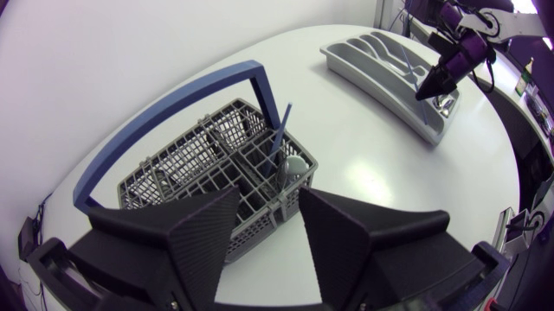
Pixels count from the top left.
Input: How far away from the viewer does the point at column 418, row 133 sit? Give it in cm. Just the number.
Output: 32.3
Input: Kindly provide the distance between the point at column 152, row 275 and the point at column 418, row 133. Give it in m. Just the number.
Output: 0.450
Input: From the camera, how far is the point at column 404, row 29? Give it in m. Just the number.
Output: 0.926
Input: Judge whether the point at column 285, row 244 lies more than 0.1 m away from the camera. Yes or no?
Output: yes
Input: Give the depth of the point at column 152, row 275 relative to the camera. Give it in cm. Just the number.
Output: 3.0
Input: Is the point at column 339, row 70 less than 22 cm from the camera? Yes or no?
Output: no
